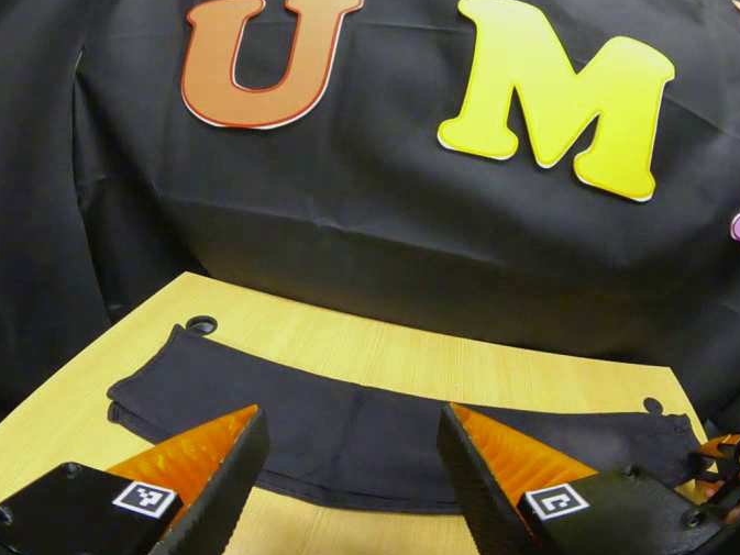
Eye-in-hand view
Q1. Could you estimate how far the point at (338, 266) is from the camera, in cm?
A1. It's roughly 56.0 cm from the lens.

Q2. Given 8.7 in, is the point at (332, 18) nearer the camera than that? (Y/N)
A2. N

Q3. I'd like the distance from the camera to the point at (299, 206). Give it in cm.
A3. The point at (299, 206) sits about 51.2 cm away.

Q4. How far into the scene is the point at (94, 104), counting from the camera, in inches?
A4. I'd say 17.3 in.

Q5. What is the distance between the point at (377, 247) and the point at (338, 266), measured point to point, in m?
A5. Straight line: 0.077 m.

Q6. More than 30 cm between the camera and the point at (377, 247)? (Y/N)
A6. Y

